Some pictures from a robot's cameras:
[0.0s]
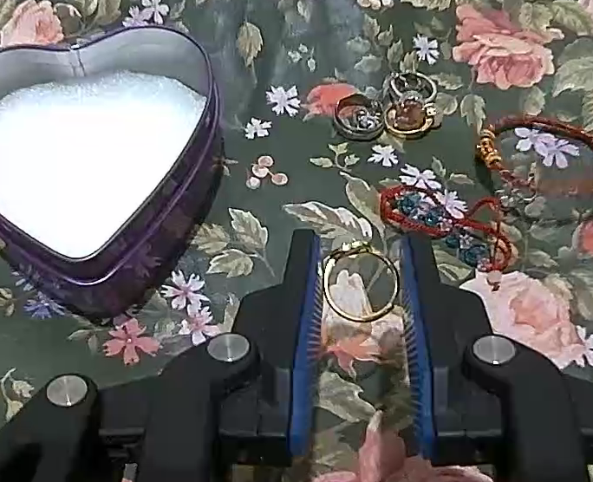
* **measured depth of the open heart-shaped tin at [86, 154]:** 166 millimeters
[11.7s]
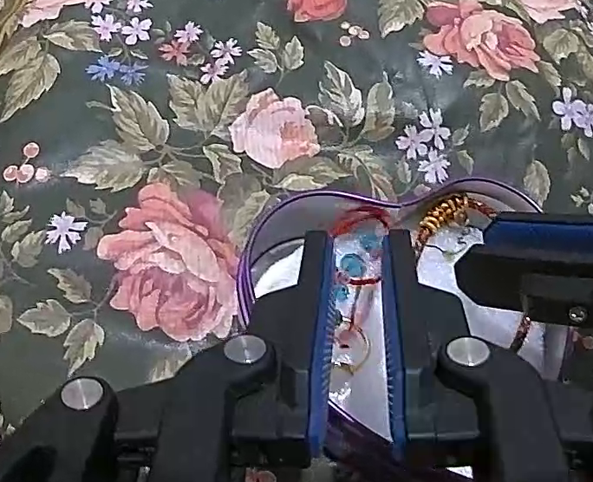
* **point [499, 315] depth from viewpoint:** 156 millimeters
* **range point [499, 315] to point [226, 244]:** 91 millimeters
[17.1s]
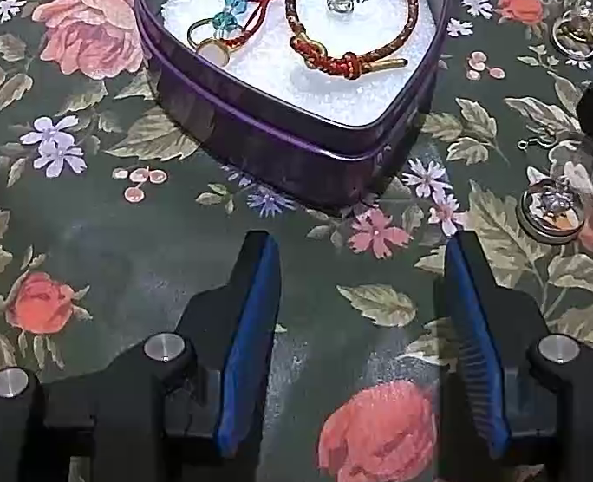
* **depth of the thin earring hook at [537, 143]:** 162 millimeters
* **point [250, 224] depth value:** 142 millimeters
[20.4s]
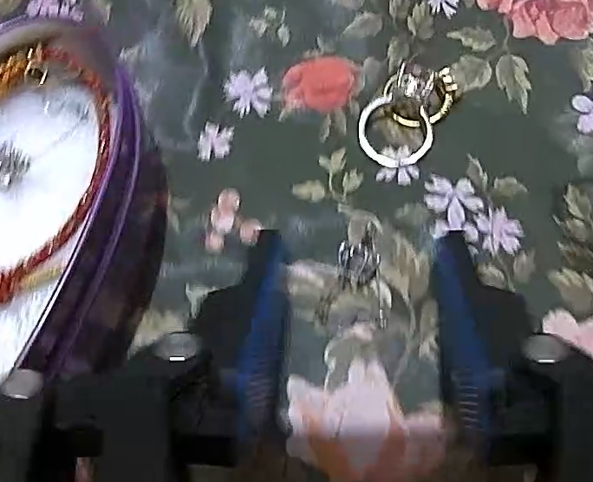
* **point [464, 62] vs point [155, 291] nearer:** point [155, 291]
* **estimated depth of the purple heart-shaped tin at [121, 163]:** 106 millimeters
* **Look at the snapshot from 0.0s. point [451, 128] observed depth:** 216 millimeters
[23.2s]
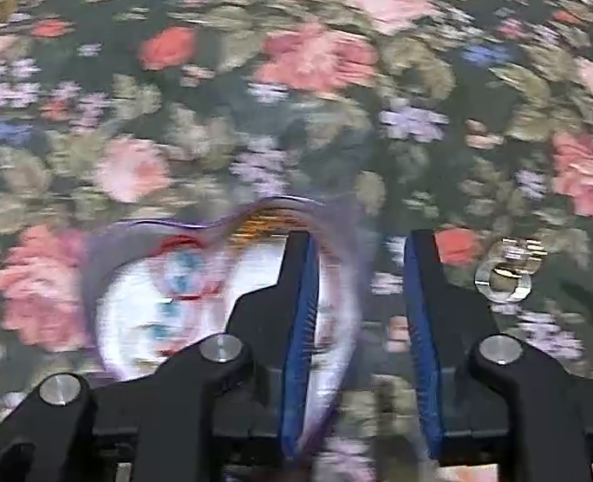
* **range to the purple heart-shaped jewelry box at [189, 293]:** 188 millimeters
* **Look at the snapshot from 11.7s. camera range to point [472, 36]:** 220 millimeters
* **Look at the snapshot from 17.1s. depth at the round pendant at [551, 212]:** 149 millimeters
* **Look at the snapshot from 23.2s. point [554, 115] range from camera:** 255 millimeters
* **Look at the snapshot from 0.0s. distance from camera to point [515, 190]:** 198 millimeters
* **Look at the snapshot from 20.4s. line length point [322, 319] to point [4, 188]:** 80 millimeters
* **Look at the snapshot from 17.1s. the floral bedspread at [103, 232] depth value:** 135 millimeters
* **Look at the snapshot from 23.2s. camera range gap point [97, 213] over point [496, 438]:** 153 millimeters
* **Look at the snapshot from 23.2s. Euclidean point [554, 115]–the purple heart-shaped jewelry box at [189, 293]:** 205 millimeters
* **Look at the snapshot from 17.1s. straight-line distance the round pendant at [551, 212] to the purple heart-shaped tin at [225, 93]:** 102 millimeters
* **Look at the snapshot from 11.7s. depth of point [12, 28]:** 219 millimeters
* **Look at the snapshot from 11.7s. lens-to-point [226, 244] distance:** 180 millimeters
